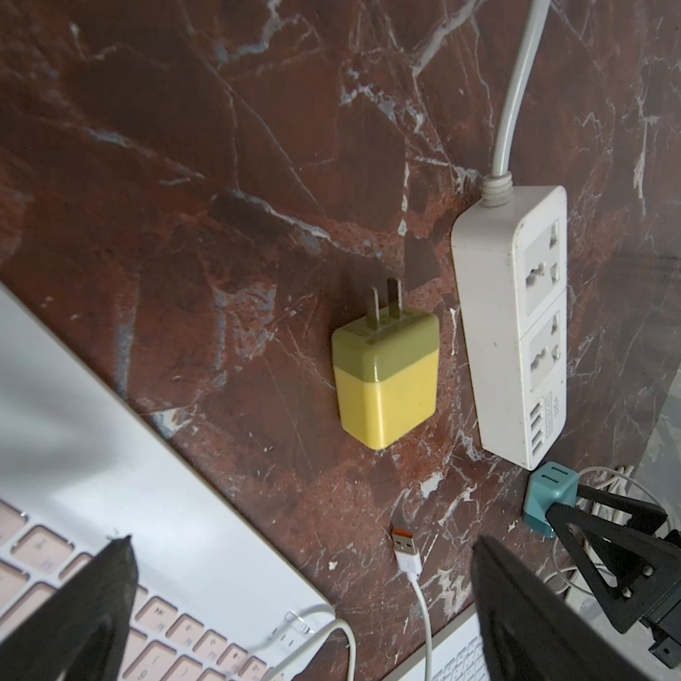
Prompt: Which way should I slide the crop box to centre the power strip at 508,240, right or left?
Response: Right

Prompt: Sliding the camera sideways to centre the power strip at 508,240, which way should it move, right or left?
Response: Right

